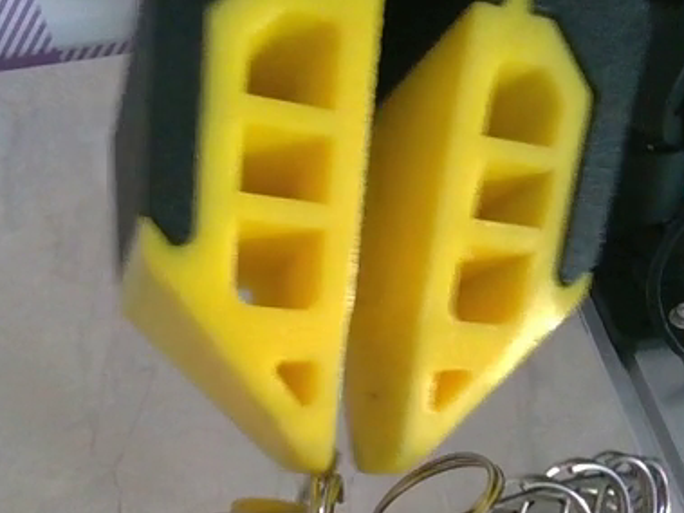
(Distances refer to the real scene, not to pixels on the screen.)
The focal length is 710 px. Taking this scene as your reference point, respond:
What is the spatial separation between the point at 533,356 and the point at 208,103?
1.039 ft

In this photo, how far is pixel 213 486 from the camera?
324 millimetres

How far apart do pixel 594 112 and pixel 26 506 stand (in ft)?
1.058

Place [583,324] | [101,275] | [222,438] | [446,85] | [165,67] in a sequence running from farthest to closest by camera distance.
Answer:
[101,275]
[583,324]
[222,438]
[446,85]
[165,67]

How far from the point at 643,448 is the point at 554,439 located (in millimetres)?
39

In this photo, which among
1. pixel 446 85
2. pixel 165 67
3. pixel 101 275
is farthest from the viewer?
pixel 101 275

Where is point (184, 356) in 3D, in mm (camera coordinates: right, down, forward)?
(-19, 12, 85)

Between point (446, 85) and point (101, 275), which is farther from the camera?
point (101, 275)

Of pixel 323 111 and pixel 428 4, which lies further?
pixel 428 4

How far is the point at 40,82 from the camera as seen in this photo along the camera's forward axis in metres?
0.596

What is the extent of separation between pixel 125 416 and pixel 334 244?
0.305 m

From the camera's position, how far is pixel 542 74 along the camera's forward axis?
0.094 metres

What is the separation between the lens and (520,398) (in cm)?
34.7

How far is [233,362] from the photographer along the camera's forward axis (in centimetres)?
8.0

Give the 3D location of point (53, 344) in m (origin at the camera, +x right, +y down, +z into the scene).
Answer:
(-0.164, 0.050, 0.394)

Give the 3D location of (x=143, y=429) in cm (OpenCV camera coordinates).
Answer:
(-10.1, 8.7, 35.0)

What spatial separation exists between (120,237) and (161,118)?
16 millimetres

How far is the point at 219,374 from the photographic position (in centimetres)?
8.3

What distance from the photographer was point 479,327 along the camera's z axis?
9.5 centimetres

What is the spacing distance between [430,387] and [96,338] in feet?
1.105

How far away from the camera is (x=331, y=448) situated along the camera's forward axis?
3.38 inches

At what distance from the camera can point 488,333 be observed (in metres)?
0.095

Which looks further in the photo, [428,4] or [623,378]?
[623,378]
